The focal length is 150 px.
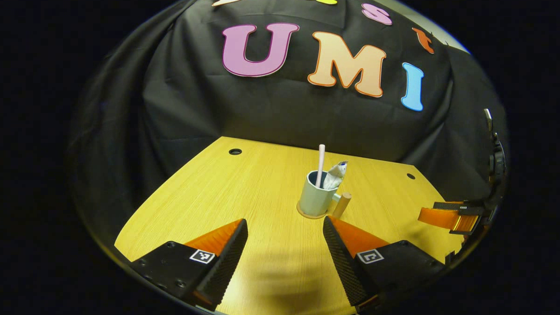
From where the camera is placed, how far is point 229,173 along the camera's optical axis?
0.432 meters

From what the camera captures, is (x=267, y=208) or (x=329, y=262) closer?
(x=329, y=262)

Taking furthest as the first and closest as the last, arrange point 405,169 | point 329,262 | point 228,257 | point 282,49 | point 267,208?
point 405,169
point 282,49
point 267,208
point 329,262
point 228,257

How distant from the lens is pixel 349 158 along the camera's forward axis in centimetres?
60.1

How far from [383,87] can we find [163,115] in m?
0.997

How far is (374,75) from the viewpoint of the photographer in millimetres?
429

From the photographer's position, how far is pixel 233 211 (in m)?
0.310

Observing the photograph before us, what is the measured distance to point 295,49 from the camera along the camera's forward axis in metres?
0.426

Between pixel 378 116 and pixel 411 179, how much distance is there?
1.171 feet

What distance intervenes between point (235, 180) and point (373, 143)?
1.963ft

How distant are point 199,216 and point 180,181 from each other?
0.508ft

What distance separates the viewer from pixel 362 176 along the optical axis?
487mm

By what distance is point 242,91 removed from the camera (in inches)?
20.67

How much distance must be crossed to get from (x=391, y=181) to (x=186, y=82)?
963 millimetres

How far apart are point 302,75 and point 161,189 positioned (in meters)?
0.637

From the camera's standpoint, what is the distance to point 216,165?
0.464 meters

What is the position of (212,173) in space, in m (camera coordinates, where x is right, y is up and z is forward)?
(-0.206, -0.055, 0.423)

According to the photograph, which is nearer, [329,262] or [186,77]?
[329,262]

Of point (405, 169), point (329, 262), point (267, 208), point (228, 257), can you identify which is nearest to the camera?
point (228, 257)

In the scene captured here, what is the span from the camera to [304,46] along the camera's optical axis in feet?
1.375

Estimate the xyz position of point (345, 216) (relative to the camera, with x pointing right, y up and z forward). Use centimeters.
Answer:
(16.0, -16.6, 31.5)

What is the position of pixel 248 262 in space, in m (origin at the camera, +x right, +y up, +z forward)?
(-0.060, -0.214, 0.200)
